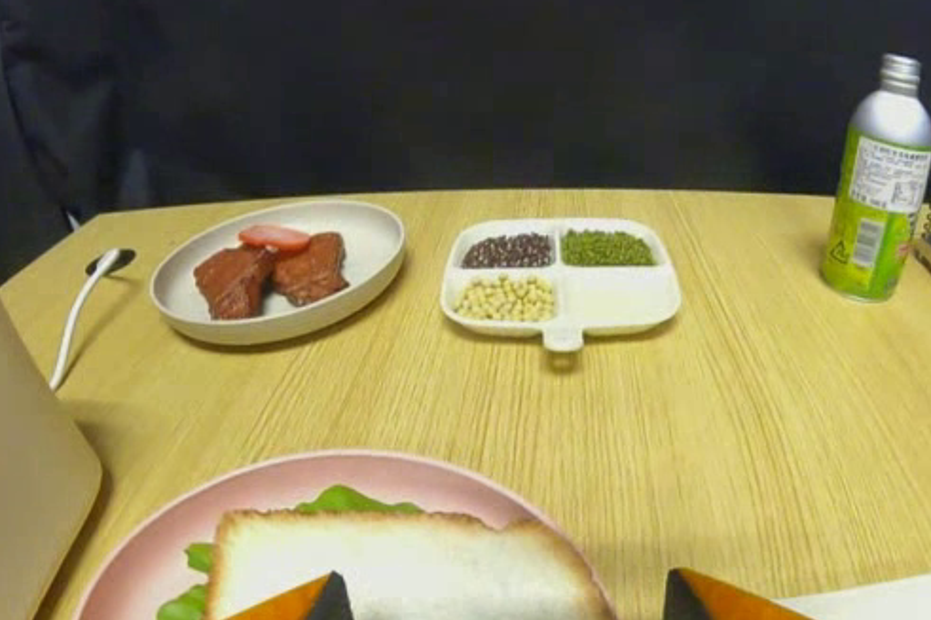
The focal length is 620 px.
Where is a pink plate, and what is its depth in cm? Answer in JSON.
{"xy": [143, 577], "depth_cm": 20.2}
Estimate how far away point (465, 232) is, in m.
0.520
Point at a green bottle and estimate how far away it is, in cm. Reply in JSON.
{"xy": [884, 169], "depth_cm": 35.9}
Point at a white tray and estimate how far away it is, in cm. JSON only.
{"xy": [615, 296], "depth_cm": 42.1}
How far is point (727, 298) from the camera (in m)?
0.441
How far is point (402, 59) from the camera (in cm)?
67.0
